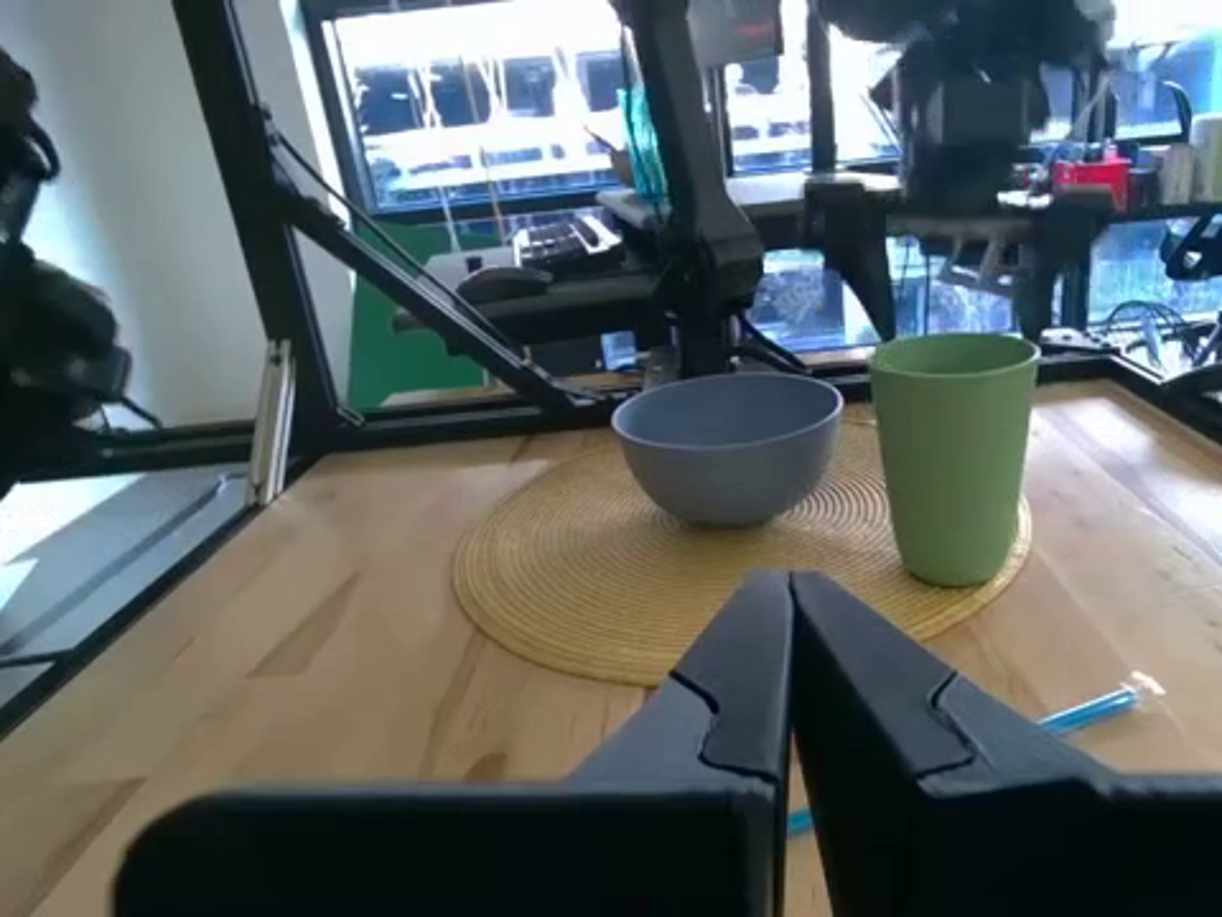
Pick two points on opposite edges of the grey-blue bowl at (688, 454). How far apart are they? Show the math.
Real size: about 12.3 cm
Edge pixels: (622, 449), (831, 449)
Apparent size = 831 - 622 = 209 px
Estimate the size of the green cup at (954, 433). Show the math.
Real size: about 13.4 cm
Edge pixels: (954, 334), (954, 584)
Apparent size = 584 - 334 = 250 px
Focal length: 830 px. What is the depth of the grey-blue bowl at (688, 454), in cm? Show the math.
Distance = focal length * real size / apparent size = 830 * 12.3 / 209 = 48.8 cm
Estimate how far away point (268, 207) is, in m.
0.67
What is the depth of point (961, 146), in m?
0.46
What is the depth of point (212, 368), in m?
3.15
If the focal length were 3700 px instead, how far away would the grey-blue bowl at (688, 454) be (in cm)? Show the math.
Distance = focal length * real size / apparent size = 3700 * 12.3 / 209 = 217.8 cm
